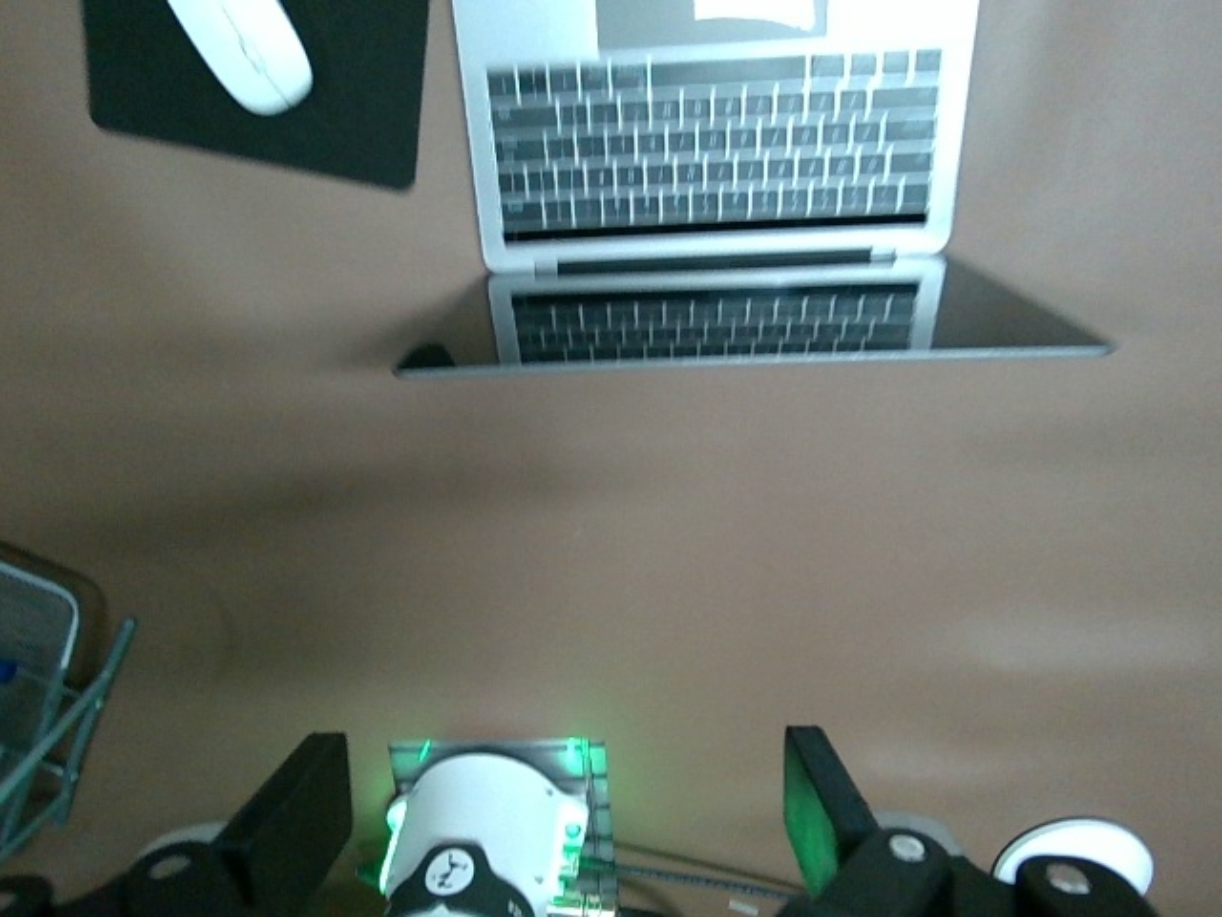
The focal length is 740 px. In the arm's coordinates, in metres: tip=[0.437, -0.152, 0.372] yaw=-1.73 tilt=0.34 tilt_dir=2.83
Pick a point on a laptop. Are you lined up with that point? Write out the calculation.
Laptop: pixel (715, 180)
Spot straight below the gripper: (628, 330)
Offset right in the picture ≈ 0.055 m
Offset up in the picture ≈ 0.096 m
Picture right, in the arm's axes = (cos(yaw), sin(yaw)) = (cos(-1.73), sin(-1.73)) = (-0.159, -0.987)
Picture up, in the arm's axes = (-sin(yaw), cos(yaw)) = (0.987, -0.159)
Move = offset right × picture right + offset up × picture up = 0.055 × (-0.159, -0.987) + 0.096 × (0.987, -0.159) = (0.086, -0.070) m
Target = tip + move = (0.437, -0.152) + (0.086, -0.070) = (0.523, -0.222) m
Distance to move = √(0.086² + (-0.070)²) = 0.111 m
Lined up (within 0.02 m)? 0.111 ≥ 0.02, so no
